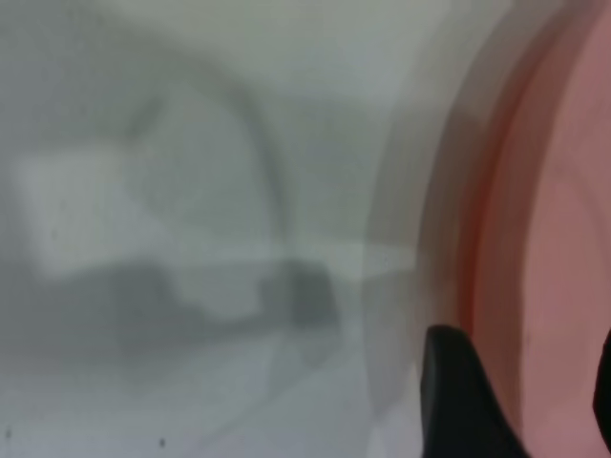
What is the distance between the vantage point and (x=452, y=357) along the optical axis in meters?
0.109

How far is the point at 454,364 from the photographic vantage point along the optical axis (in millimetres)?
107

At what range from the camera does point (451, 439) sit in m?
0.085

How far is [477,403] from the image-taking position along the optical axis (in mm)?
95

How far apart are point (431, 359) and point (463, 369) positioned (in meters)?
0.012

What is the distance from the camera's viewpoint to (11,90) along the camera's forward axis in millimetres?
115

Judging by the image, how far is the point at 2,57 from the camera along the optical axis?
11.4 centimetres

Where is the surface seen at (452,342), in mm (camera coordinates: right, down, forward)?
(28, 21, 116)

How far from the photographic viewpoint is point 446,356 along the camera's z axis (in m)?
0.110

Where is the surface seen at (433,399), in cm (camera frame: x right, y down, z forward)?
(2.0, 2.7, 9.8)

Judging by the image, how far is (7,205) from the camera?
117 millimetres

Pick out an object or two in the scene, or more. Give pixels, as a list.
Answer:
- plate (558,248)
